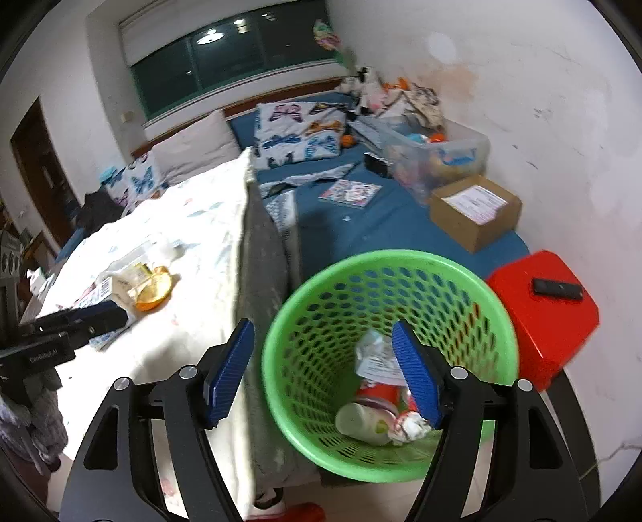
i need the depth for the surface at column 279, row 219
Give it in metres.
0.953 m
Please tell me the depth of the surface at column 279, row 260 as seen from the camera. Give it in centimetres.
64.2 cm
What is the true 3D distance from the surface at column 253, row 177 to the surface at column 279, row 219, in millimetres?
463 mm
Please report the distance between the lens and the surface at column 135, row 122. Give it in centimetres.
159.3 cm
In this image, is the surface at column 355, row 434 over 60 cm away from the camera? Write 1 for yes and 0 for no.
0
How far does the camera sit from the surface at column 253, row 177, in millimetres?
491 mm
